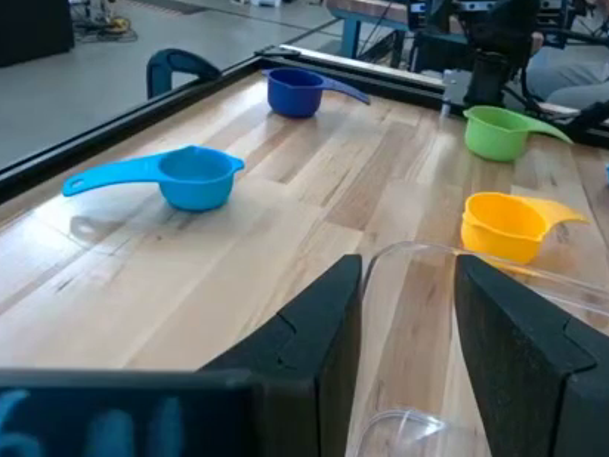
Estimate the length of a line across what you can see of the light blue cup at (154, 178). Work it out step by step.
Real size ≈ 12.8 cm
Edges: (68, 178), (232, 178)
Size in the image = 232 − 68 = 164 px
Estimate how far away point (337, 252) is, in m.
0.393
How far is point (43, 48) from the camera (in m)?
3.018
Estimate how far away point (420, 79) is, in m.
0.844
